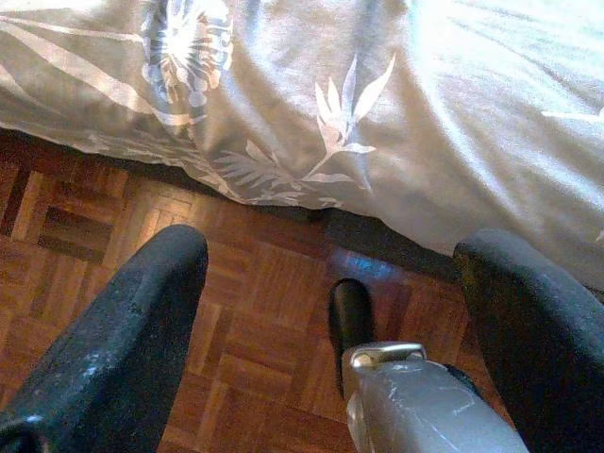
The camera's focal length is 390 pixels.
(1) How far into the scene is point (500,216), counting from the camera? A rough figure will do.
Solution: 0.24m
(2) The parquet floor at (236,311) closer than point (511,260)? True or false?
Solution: False
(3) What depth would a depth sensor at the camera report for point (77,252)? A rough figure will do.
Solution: 0.69m
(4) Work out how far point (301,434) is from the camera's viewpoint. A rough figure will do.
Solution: 0.67m
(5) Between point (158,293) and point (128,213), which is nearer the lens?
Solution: Point (158,293)
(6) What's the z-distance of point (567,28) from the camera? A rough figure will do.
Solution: 0.21m
